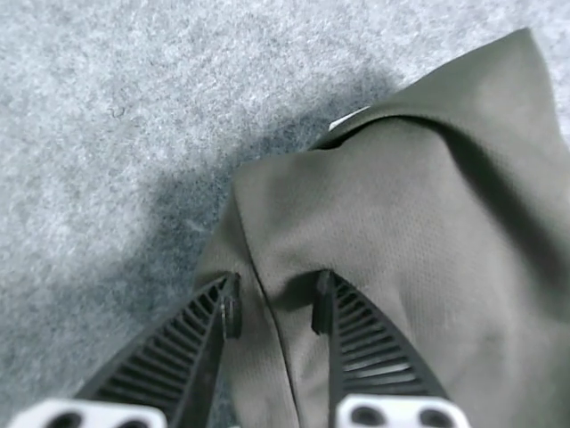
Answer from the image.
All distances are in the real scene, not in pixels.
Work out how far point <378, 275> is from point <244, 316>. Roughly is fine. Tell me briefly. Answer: Just about 2 in.
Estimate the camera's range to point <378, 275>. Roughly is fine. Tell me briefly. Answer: About 5 in from the camera.
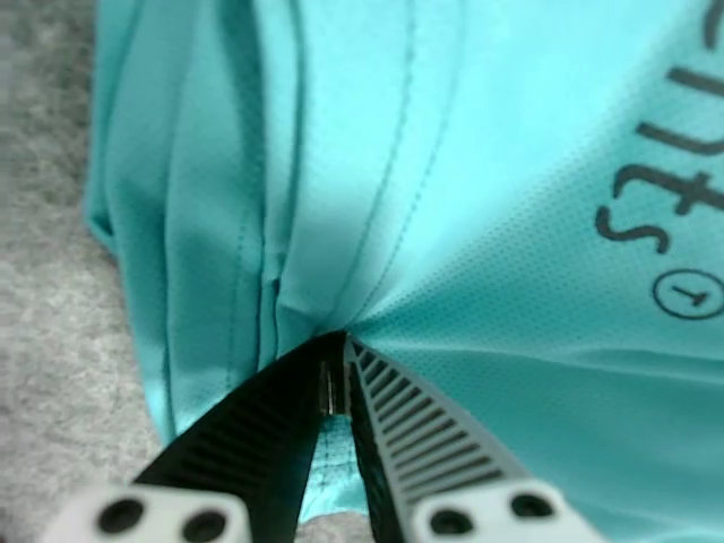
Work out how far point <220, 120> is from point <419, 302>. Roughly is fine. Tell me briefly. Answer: Just about 2 in.
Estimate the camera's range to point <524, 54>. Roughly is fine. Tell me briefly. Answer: About 4 in from the camera.
